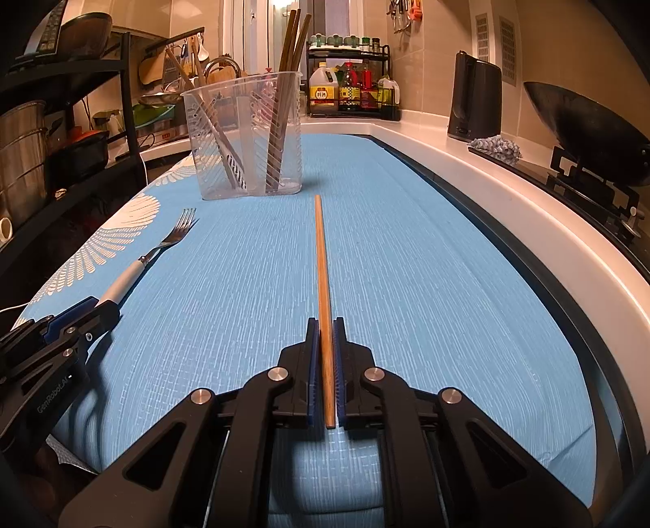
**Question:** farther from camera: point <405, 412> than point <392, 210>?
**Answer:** no

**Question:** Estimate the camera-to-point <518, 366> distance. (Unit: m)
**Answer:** approx. 0.103 meters

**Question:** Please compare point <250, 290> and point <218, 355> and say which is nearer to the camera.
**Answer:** point <218, 355>

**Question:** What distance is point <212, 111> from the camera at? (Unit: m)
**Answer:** approx. 0.239 meters

